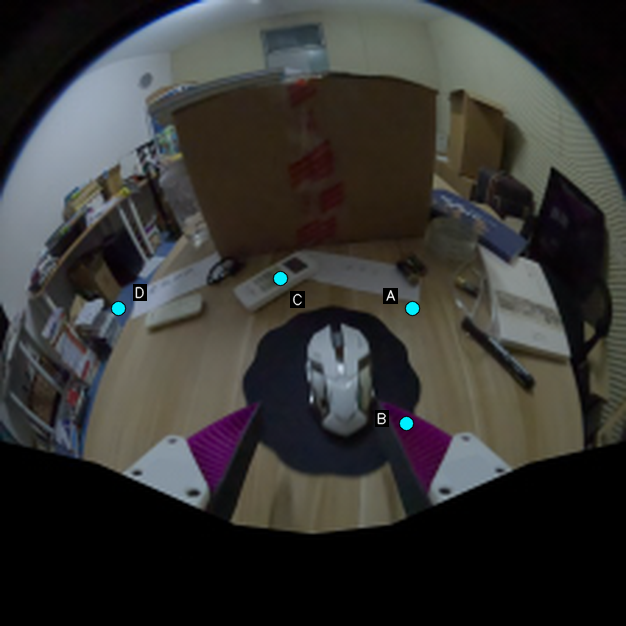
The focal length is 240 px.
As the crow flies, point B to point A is 24cm.
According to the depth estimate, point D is 157cm from the camera.
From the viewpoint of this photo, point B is 12cm away.
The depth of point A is 33cm.
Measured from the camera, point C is 37cm away.
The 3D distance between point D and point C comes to 200cm.
